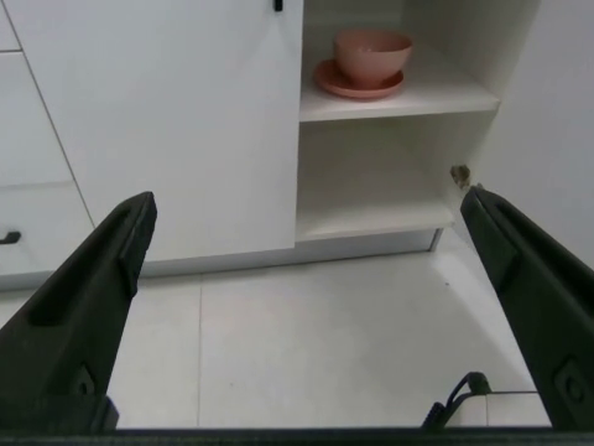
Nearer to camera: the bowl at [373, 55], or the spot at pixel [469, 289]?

The bowl at [373, 55]

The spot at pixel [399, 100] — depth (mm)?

727 millimeters

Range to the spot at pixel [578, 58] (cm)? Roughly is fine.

59 centimeters

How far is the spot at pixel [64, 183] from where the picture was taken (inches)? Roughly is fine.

26 inches

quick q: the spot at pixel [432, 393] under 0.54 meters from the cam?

No

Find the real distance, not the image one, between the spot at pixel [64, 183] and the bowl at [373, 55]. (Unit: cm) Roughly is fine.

57 centimeters

